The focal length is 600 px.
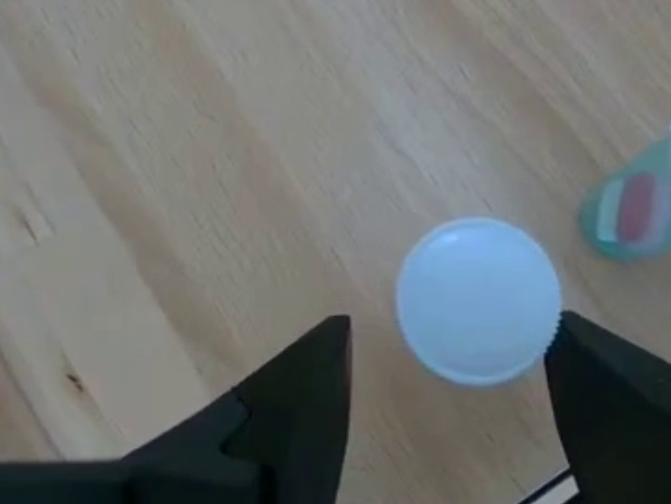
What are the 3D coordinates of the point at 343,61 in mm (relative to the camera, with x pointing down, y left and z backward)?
(-51, -3, -161)

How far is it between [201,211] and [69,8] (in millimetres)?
69

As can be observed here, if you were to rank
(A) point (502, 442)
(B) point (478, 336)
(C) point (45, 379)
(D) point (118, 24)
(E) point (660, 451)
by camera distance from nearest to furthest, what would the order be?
(E) point (660, 451), (B) point (478, 336), (A) point (502, 442), (D) point (118, 24), (C) point (45, 379)

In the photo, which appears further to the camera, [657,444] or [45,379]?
[45,379]

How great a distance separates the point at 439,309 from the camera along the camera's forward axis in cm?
8.7

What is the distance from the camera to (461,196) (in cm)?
15.4

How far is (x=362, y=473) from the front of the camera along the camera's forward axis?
5.83 inches

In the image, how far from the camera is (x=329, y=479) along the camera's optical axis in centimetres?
8.7

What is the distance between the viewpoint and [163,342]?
306mm

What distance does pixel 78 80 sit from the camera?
0.548 feet

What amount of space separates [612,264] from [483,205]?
0.04 m

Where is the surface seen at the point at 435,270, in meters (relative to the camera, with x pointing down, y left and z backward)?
(0.003, -0.015, -0.088)

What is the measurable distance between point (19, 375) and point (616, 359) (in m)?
0.30

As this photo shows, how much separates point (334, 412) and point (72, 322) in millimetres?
258

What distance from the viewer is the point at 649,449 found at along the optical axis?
67 millimetres

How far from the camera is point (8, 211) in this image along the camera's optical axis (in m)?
0.32

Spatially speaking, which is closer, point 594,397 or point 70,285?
point 594,397
